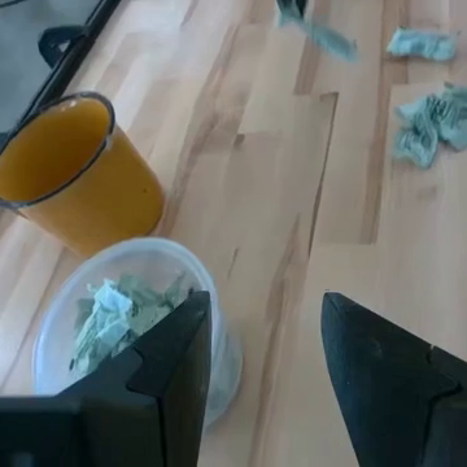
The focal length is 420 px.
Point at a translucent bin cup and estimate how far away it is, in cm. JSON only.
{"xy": [152, 258], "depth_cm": 23.4}
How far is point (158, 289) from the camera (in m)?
0.236
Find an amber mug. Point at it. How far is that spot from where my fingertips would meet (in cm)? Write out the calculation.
Where the fingertips would meet: pixel (268, 310), depth: about 11.0 cm
Amber mug: pixel (86, 188), depth: about 28.8 cm
Ahead = object depth - fingertip depth = 28.8 - 11.0 = 17.8 cm
Right of the fingertips: about -10.9 cm
Down from the fingertips: about -5.2 cm
Total distance = sqrt(ahead^2 + right^2 + down^2) = sqrt(17.8^2 + (-10.9)^2 + (-5.2)^2) = 21.5 cm
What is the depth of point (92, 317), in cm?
22.6
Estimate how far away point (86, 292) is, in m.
0.240
